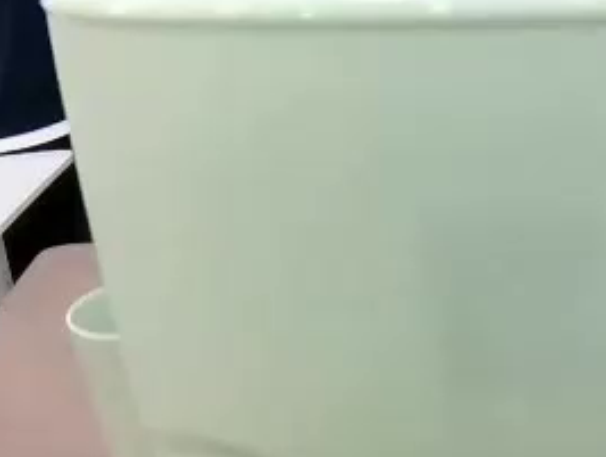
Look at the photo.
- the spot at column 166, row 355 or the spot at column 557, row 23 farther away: the spot at column 166, row 355
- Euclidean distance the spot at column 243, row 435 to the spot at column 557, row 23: 5 cm
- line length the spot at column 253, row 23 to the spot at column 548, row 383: 4 cm
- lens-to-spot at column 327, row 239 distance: 6 cm
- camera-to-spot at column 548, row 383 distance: 7 cm
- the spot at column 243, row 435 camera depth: 7 cm
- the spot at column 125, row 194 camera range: 7 cm
